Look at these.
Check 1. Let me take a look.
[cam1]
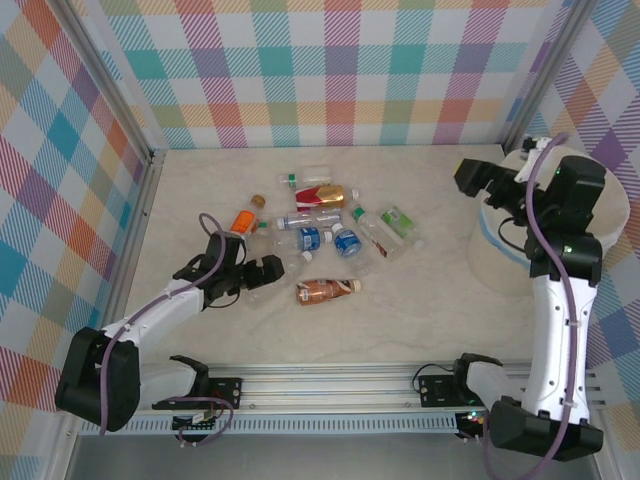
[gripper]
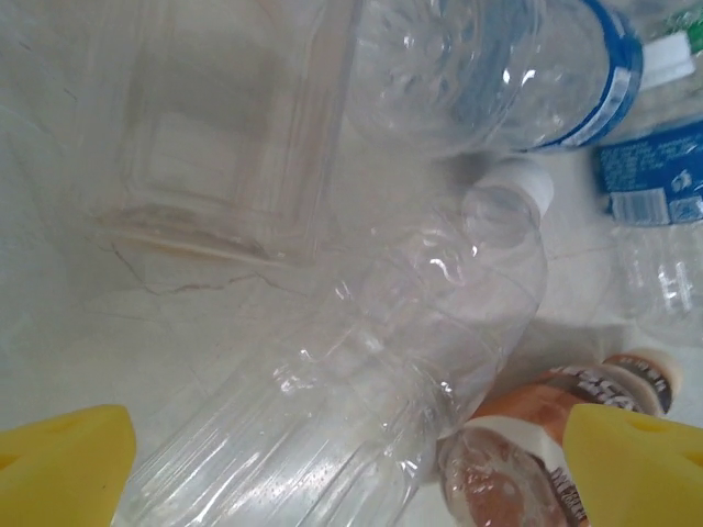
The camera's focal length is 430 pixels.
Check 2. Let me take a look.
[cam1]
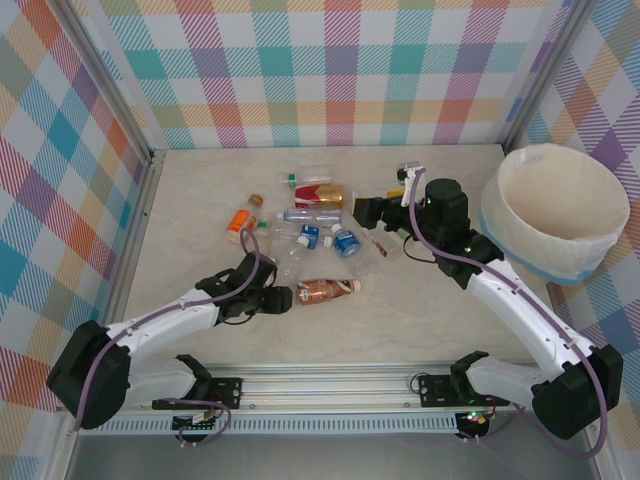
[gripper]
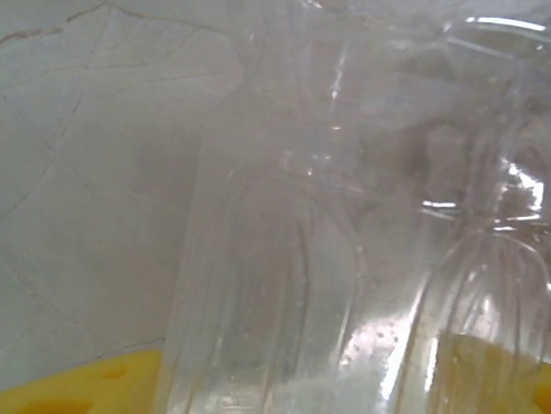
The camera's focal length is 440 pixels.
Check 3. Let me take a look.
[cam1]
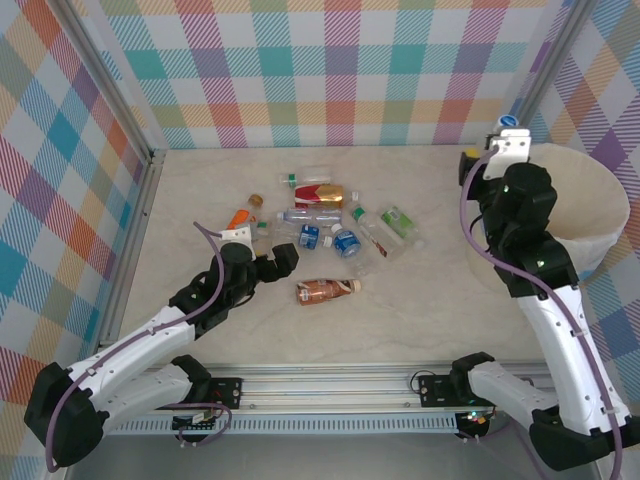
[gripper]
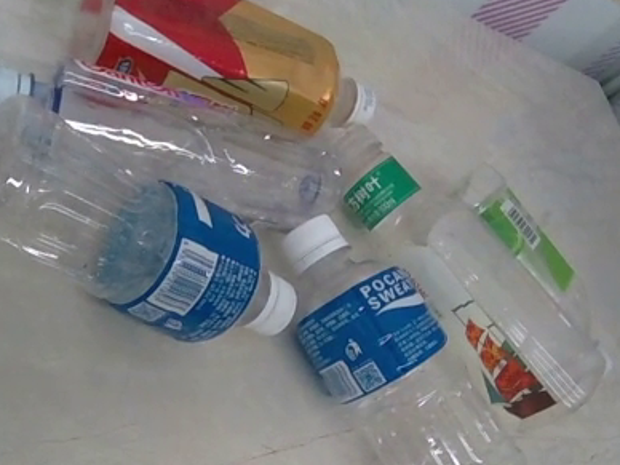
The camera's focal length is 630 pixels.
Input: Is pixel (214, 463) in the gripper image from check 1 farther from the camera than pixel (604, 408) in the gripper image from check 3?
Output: no
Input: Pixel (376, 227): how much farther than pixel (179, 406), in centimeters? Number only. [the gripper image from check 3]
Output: 10.9
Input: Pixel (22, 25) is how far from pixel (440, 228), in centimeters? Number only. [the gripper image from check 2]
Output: 11.8
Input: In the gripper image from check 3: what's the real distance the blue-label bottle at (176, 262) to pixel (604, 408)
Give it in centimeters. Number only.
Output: 37.9
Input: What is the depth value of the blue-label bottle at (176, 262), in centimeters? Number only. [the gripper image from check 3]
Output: 24.1
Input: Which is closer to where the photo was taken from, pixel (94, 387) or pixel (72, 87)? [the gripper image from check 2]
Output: pixel (94, 387)
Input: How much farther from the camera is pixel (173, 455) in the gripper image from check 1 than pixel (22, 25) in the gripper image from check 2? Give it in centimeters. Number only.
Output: 3.2
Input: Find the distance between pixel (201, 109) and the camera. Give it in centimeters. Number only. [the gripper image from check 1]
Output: 14.0
